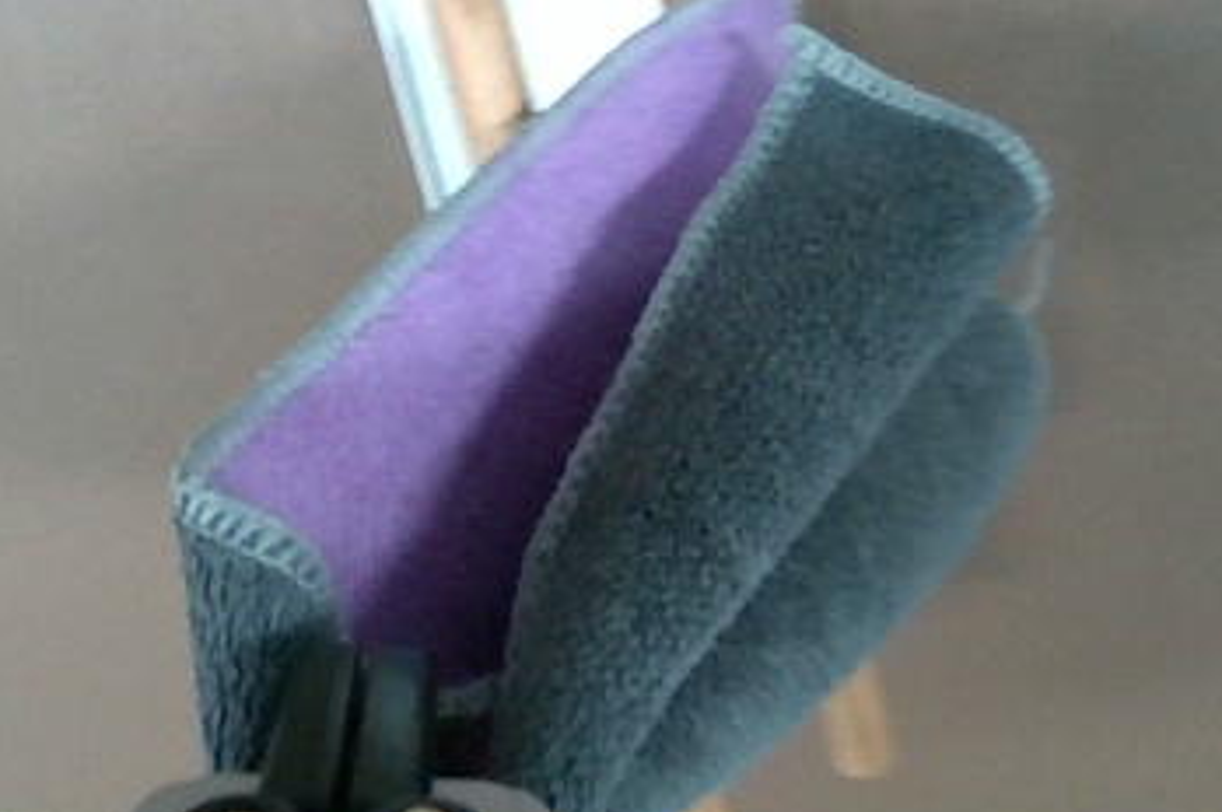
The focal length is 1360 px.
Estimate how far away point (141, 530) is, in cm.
42.4
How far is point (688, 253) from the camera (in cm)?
17.6
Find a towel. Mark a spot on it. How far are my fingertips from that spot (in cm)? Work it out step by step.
Where the fingertips would meet: at (363, 776), depth ≈ 16.4 cm
Towel: at (582, 425), depth ≈ 17.9 cm
Ahead = object depth - fingertip depth = 17.9 - 16.4 = 1.5 cm
Right of the fingertips ≈ 2.8 cm
Down from the fingertips ≈ -4.1 cm
Total distance = √(ahead² + right² + down²) = √(1.5² + 2.8² + (-4.1)²) = 5.2 cm
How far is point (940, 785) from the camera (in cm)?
42.5
